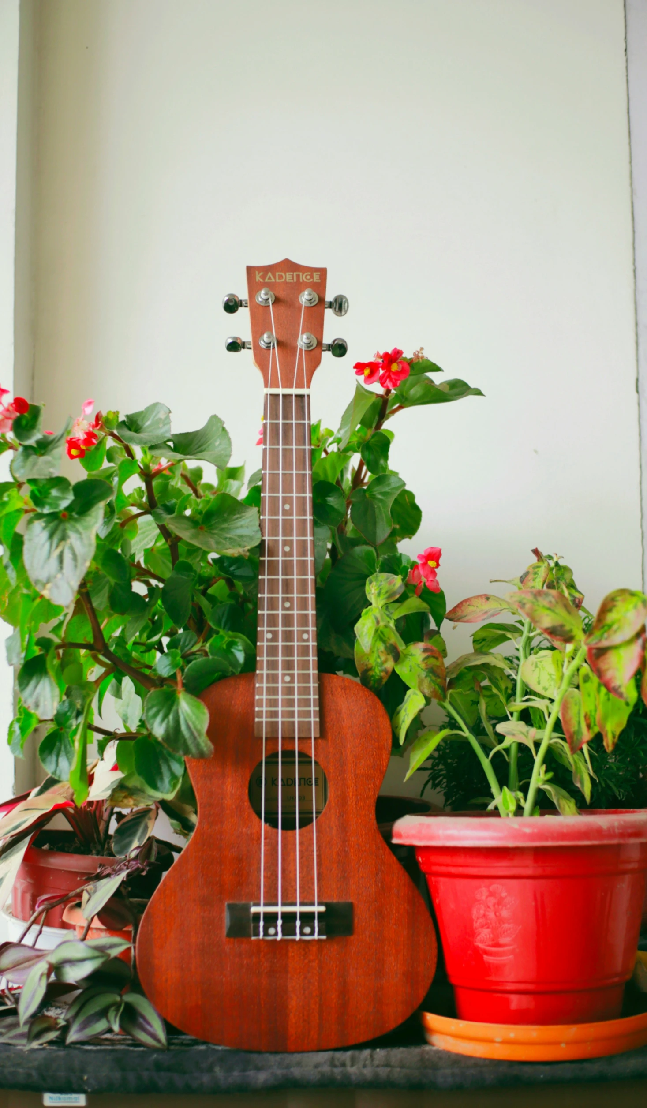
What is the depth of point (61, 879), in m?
0.877
